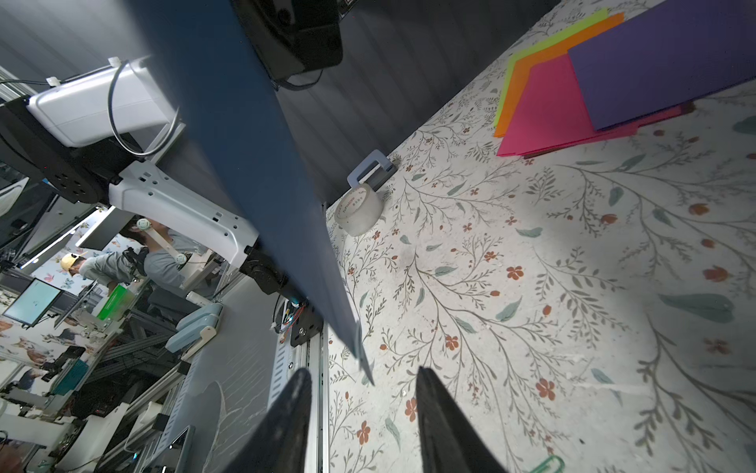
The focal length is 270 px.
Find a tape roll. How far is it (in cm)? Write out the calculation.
Location: (360, 205)
Edges: (342, 227), (376, 193)
Size in the image = sqrt((376 - 342)^2 + (227 - 193)^2) = 48 px
True size: about 9.1 cm
Depth = focal length * true size / size in the image = 270 * 9.1 / 48 = 51.2 cm
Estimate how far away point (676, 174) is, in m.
0.234
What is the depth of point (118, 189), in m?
0.356
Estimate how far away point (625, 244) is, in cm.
22.9
